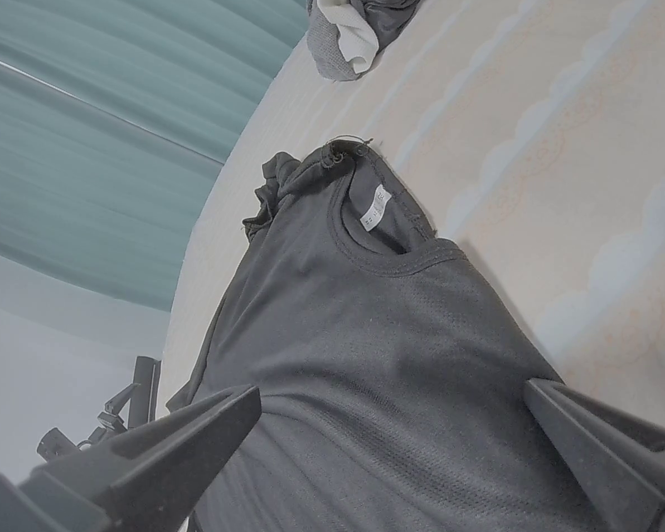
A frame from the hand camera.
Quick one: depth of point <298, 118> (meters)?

0.456

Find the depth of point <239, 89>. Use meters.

1.405

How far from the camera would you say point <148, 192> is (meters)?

1.746

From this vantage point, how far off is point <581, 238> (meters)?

0.082

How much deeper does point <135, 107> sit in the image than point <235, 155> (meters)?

0.279

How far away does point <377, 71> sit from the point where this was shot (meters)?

0.270

